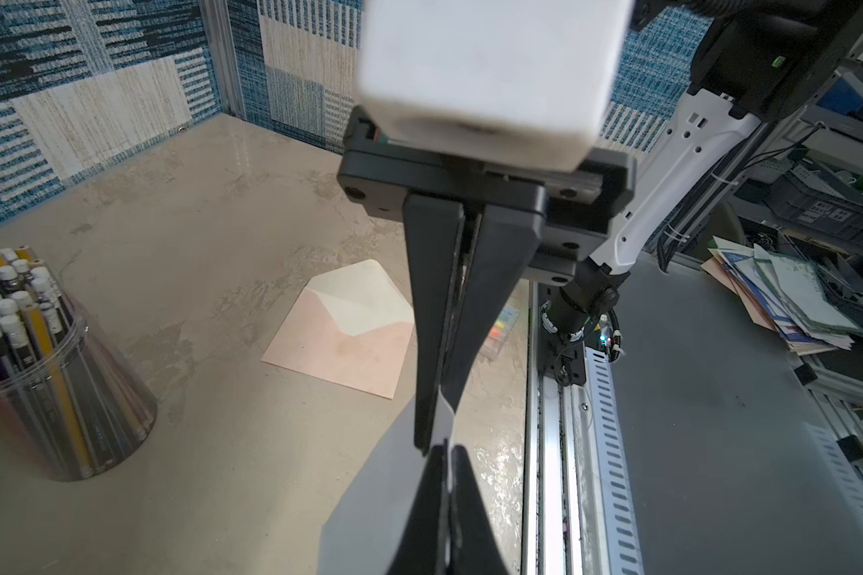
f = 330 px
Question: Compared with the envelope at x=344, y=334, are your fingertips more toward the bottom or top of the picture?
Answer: Bottom

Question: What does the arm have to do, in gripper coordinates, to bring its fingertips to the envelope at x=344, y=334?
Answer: 13.4 centimeters to the left, then 17.8 centimeters down, then 30.2 centimeters forward

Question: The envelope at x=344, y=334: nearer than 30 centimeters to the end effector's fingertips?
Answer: Nope

